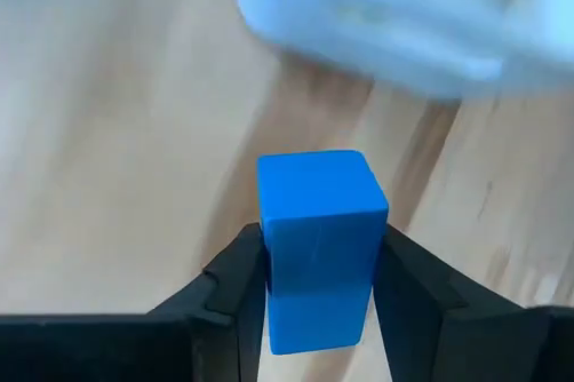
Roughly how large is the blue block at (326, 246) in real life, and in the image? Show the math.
Actual size ≈ 6.0 cm
Edges: (319, 152), (334, 346)
Size in pixels = √((334 - 319)² + (346 - 152)²) = 195 px
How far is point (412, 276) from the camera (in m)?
0.073
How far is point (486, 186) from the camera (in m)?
0.181
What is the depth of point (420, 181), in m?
0.176
